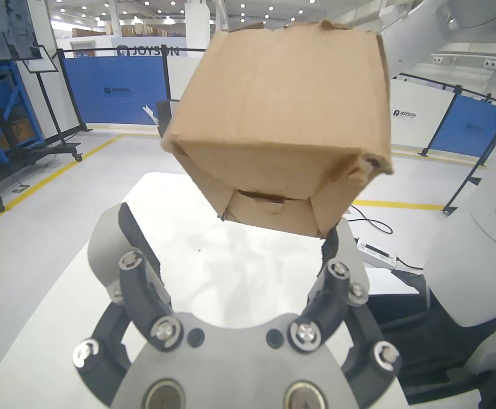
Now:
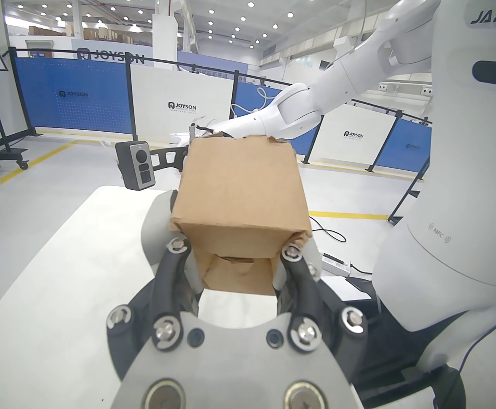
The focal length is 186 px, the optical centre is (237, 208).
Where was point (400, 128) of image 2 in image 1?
[459, 105]
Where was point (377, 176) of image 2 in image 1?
[431, 161]
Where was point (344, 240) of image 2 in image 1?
[390, 231]
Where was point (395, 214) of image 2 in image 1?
[451, 204]
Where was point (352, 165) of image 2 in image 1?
[402, 149]
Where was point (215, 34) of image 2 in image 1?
[248, 17]
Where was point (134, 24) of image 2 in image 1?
[167, 17]
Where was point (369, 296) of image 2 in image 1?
[417, 291]
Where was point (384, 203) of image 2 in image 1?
[438, 192]
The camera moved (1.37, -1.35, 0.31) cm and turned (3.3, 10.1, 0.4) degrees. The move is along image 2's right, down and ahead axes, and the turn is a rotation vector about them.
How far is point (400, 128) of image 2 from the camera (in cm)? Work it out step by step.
In image 1: (459, 105)
Lens distortion: too large to triangulate
Depth by eye ≈ 309.9 cm
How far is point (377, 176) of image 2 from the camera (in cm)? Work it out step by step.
In image 1: (431, 161)
Lens distortion: too large to triangulate
Depth by eye ≈ 336.3 cm
